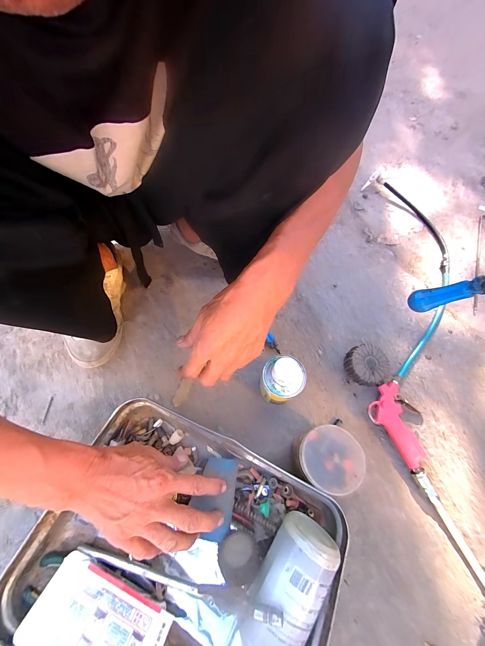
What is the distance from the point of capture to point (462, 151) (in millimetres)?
726

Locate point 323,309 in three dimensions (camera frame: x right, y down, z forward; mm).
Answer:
(170, -28, 516)

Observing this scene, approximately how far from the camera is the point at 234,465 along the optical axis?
36.4 centimetres

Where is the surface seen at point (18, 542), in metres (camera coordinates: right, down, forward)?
(-0.315, 0.309, 0.345)

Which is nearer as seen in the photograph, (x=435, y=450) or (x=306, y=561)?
(x=306, y=561)

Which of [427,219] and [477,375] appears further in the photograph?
[427,219]

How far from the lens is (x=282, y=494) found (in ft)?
1.136

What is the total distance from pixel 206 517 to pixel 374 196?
77.4 cm

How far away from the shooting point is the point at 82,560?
1.021ft

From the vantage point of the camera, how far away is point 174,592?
319mm

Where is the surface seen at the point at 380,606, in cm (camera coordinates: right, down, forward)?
(18.2, 37.4, 32.4)

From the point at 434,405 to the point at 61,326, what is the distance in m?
0.581

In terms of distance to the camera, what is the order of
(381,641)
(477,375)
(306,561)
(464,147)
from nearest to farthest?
(306,561)
(381,641)
(477,375)
(464,147)

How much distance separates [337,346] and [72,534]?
0.505 m

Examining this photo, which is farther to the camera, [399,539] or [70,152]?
[399,539]

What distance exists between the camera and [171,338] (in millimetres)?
488

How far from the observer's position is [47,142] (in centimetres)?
18.1

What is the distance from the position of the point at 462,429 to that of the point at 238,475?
380 mm

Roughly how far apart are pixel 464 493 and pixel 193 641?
424mm

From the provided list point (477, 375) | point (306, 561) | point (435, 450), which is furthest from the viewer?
point (477, 375)

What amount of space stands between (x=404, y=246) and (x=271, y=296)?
0.486m

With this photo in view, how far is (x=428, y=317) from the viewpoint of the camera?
1.619 feet

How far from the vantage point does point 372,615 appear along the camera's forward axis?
319mm
